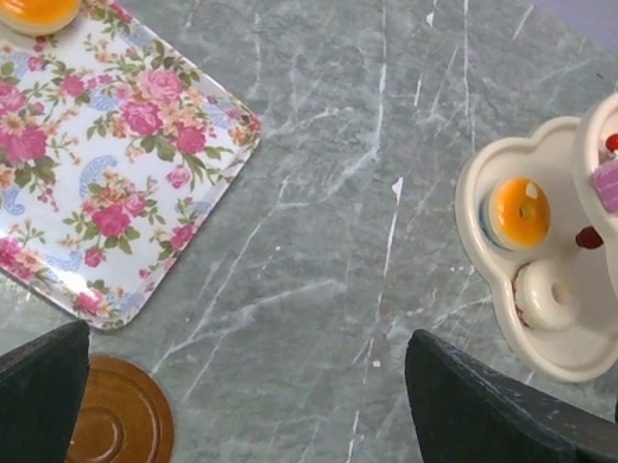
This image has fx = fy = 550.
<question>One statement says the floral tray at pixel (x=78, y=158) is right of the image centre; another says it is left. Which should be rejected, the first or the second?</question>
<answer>the first</answer>
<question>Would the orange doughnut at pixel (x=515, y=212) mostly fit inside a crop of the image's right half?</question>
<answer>yes</answer>
